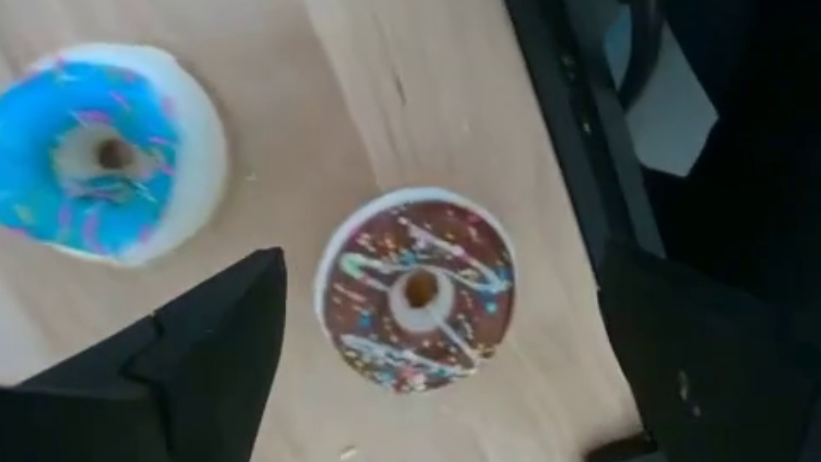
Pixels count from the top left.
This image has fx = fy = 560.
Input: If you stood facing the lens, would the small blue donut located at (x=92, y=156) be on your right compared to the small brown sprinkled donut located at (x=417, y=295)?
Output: yes
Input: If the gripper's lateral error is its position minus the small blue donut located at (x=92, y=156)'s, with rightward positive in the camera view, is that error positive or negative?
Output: positive
